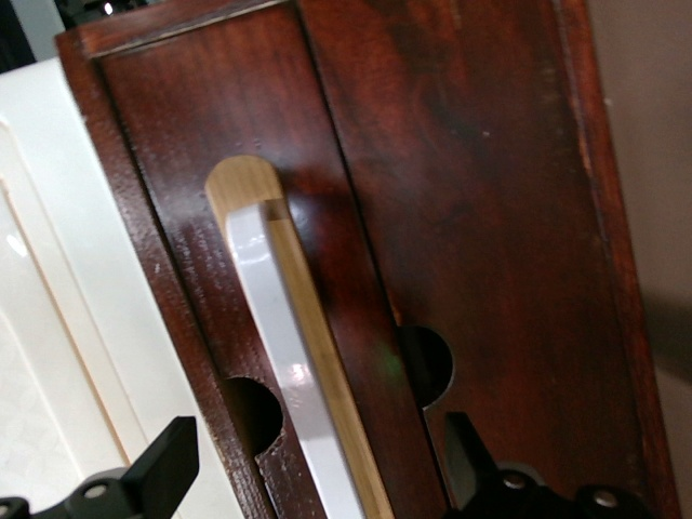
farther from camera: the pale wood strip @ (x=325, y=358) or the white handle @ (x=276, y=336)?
pale wood strip
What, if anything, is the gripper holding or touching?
The gripper does not appear to be holding anything.
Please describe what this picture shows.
The picture shows a close, tilted view of a dark reddish-brown wooden surface with panels and rounded cutouts, on which a white bar is mounted along a pale wooden strip, with black gripper fingers at the lower edge and a white object to the left.
